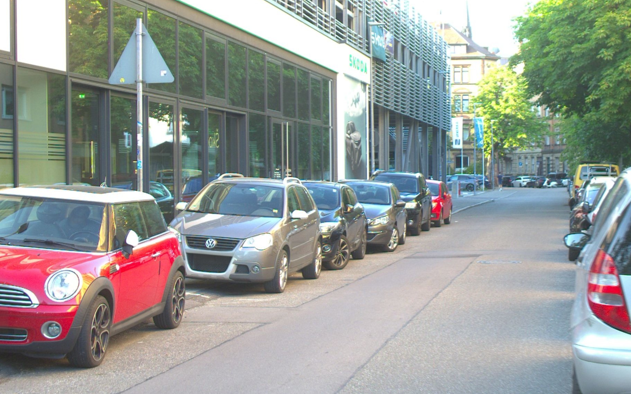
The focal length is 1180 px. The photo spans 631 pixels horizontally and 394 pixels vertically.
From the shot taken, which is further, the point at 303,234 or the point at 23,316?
the point at 303,234

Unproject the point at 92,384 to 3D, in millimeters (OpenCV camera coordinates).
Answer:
(-1723, 1438, 9139)

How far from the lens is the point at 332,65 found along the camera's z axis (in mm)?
36389

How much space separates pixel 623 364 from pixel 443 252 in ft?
61.3

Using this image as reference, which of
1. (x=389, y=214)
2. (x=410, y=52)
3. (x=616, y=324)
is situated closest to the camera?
(x=616, y=324)

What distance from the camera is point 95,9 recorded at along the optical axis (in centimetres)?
4590

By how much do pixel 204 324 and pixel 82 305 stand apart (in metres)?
3.37

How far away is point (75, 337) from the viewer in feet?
30.9

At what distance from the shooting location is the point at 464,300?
14539 millimetres

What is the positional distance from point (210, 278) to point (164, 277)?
3832 millimetres

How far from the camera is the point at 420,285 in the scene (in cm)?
1681

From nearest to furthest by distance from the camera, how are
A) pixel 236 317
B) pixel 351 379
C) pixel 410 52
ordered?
pixel 351 379 → pixel 236 317 → pixel 410 52

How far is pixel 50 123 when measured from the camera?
169ft

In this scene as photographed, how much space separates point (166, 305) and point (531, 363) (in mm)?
3931

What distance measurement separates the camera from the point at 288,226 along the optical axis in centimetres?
1591

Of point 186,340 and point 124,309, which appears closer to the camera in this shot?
point 124,309

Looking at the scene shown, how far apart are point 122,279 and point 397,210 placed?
15357mm

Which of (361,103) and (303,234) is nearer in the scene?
(303,234)

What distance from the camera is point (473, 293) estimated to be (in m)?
15.4

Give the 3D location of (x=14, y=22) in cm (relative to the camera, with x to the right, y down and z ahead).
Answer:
(-405, -233, 1594)

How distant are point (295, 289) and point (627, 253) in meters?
10.7

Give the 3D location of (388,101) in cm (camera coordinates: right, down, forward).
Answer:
(315, -413, 5138)

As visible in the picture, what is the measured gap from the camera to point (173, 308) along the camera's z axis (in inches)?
470
